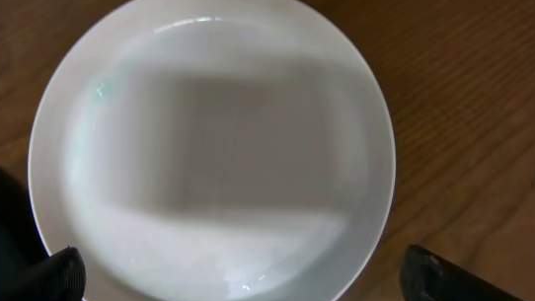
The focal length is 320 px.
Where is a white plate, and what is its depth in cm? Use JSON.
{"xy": [211, 157], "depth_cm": 18.8}
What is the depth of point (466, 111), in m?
0.178
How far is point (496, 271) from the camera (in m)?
0.162
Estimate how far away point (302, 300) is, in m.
0.157
